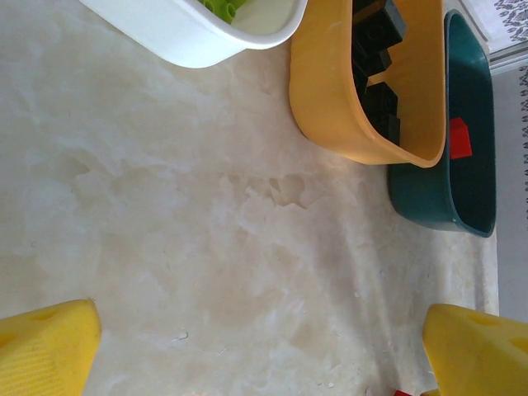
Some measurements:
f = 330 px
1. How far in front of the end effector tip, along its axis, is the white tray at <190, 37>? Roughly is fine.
10 centimeters
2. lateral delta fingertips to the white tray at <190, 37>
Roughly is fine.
Left by 3 centimeters
